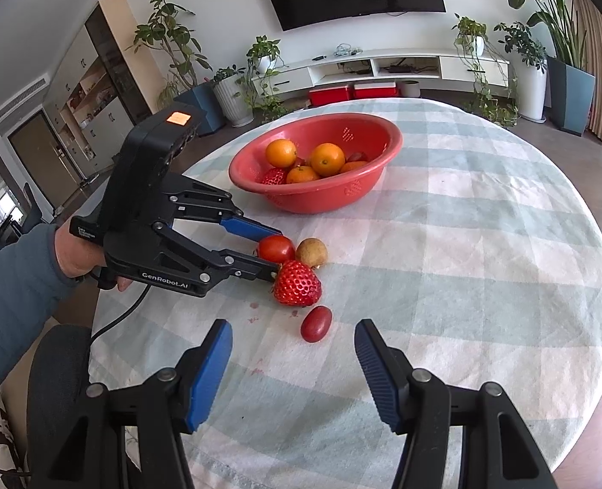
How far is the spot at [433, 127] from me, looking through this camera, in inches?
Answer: Approx. 14.0 inches.
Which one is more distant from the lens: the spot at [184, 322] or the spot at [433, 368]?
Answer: The spot at [184, 322].
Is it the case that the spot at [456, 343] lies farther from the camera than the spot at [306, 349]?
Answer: No.
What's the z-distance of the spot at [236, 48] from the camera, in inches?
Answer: Approx. 74.2 inches.
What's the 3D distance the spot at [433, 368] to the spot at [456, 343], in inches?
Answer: Approx. 1.0 inches.
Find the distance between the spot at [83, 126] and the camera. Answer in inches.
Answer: Approx. 118.0 inches.
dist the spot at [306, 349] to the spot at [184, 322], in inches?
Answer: Approx. 4.8 inches.
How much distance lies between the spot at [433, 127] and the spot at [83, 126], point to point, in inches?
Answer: Approx. 200.9 inches.
